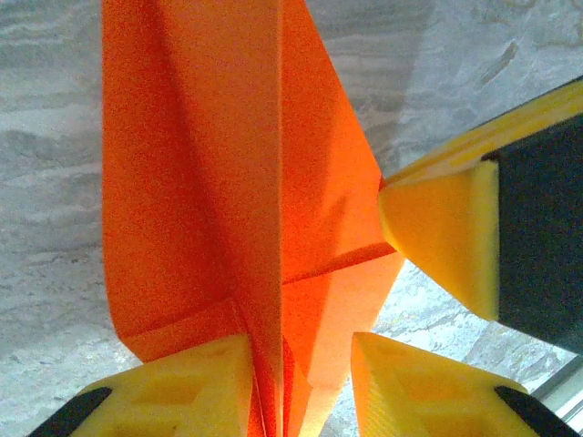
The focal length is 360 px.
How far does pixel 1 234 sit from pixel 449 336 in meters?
0.181

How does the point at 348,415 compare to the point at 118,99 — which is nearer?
the point at 118,99

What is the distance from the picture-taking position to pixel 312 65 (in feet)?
0.333

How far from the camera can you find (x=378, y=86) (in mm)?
127

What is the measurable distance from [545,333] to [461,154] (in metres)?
0.043

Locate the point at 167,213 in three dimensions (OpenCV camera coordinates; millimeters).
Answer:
(-38, -2, 104)

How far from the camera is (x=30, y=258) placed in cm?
9.6

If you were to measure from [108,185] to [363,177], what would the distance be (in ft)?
0.237

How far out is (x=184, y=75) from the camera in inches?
3.48

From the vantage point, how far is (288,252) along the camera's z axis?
0.357 ft

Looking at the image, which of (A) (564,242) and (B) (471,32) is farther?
(B) (471,32)

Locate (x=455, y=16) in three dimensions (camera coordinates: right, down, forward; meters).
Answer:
(0.061, -0.077, 0.134)

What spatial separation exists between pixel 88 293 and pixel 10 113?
0.170ft

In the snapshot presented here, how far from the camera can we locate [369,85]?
12.6cm

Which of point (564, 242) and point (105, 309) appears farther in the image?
point (105, 309)

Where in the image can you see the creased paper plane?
(236, 181)

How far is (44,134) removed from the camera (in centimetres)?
9.1

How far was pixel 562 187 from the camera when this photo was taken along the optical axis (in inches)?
2.38
